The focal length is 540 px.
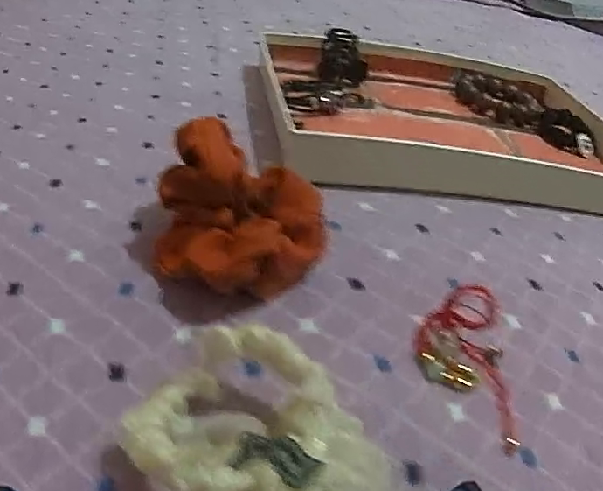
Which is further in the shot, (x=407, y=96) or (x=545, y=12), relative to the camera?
(x=545, y=12)

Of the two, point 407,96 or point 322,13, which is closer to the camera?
point 407,96

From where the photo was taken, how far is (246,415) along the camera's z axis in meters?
0.19

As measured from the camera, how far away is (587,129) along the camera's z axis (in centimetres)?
48.9

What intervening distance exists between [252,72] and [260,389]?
37.7 cm

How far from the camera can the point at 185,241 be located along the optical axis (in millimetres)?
241

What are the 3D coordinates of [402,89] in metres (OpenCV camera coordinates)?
(0.101, -0.155, 0.512)

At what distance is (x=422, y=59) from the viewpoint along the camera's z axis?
540 mm

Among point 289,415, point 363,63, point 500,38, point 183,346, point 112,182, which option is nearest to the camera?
point 289,415

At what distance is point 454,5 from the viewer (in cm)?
104.2

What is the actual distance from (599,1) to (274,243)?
152.7 cm

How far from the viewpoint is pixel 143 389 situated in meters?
0.19

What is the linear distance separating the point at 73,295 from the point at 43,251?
1.64 inches

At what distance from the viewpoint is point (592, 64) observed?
2.808 ft

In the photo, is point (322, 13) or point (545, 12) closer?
point (322, 13)

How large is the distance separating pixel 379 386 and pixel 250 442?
0.07 metres

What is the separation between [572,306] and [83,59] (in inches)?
20.09

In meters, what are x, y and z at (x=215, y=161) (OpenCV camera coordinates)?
(-0.037, -0.037, 0.232)

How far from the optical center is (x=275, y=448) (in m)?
0.16

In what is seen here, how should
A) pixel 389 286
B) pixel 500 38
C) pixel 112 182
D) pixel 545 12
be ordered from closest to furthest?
pixel 389 286, pixel 112 182, pixel 500 38, pixel 545 12

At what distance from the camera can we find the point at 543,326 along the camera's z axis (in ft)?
0.84

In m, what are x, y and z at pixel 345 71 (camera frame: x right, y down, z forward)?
(0.044, -0.165, 0.491)

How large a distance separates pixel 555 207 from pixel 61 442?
35.5 cm
